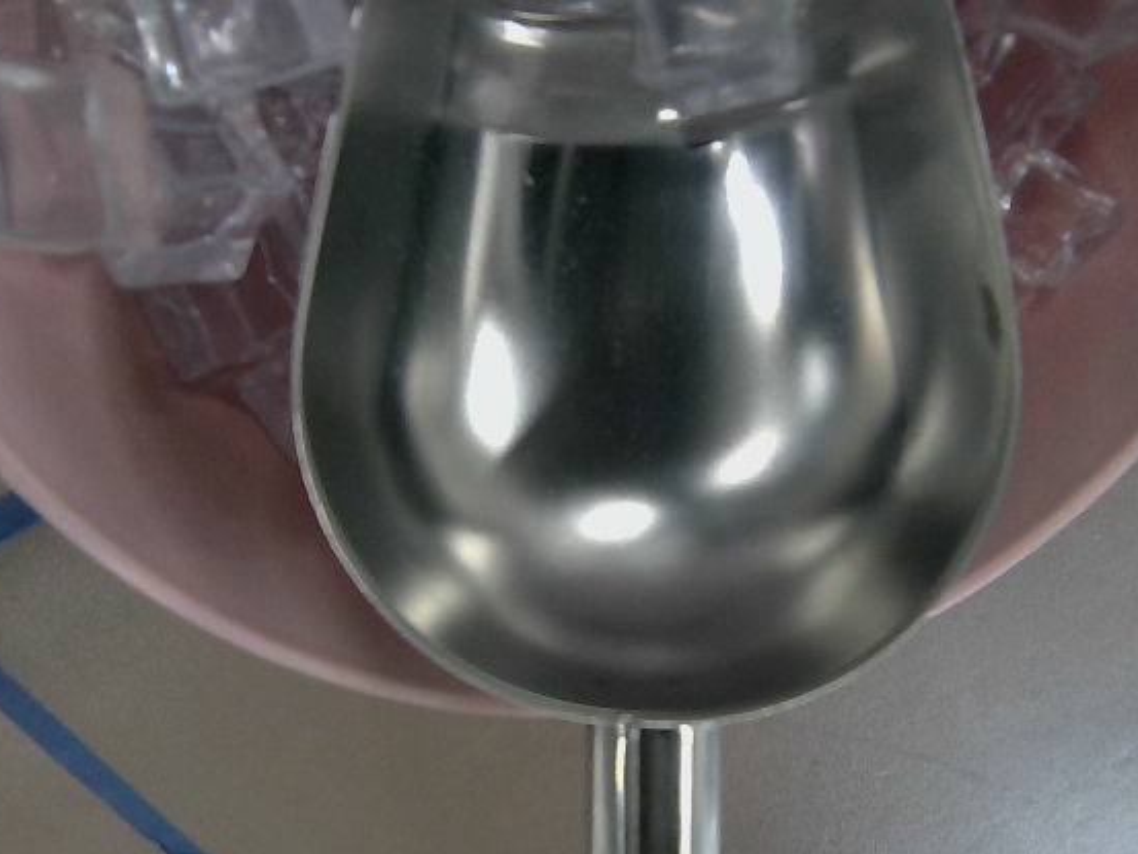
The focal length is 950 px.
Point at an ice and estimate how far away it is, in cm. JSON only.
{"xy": [1, 124], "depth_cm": 12.8}
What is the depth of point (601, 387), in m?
0.144
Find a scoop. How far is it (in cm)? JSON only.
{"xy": [655, 385], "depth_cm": 14.4}
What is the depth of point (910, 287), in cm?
14.4
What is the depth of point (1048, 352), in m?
0.165
